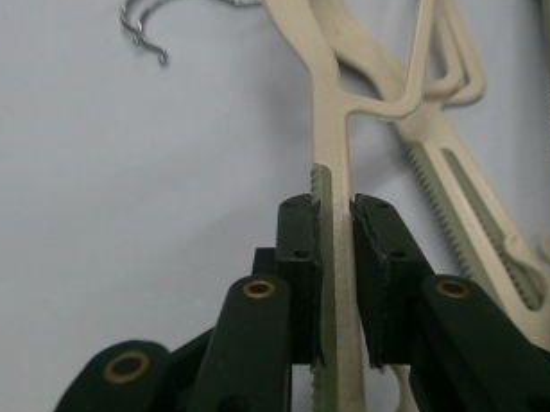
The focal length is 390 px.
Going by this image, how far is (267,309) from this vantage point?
0.065 metres

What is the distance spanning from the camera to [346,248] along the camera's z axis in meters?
0.091

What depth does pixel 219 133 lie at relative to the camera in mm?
158

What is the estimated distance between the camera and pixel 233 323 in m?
0.062

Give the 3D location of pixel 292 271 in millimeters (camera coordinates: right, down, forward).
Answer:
(4, 13, 75)

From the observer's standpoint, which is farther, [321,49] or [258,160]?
[258,160]

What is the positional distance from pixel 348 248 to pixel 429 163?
5.8 centimetres

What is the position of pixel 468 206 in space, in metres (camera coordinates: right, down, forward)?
(0.058, 0.000, 0.113)

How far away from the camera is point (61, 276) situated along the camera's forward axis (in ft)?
0.448

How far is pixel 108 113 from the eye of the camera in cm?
16.9

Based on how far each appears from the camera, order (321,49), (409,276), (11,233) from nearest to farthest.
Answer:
1. (409,276)
2. (321,49)
3. (11,233)

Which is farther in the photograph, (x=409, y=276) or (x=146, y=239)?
(x=146, y=239)

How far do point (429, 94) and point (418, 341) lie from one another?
0.355 feet

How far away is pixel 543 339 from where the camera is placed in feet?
0.295

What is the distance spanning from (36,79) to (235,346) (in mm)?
181

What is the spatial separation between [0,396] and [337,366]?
10.7 cm

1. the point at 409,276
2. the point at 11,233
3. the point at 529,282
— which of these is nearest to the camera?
the point at 409,276

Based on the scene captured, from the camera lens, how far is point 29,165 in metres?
0.160

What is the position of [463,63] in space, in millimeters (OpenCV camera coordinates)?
(80, -61, 161)

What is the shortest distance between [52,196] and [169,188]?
4.6cm

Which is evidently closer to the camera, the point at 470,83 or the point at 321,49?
the point at 321,49

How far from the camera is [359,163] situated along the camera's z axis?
0.144 metres

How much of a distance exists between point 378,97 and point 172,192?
0.092 m
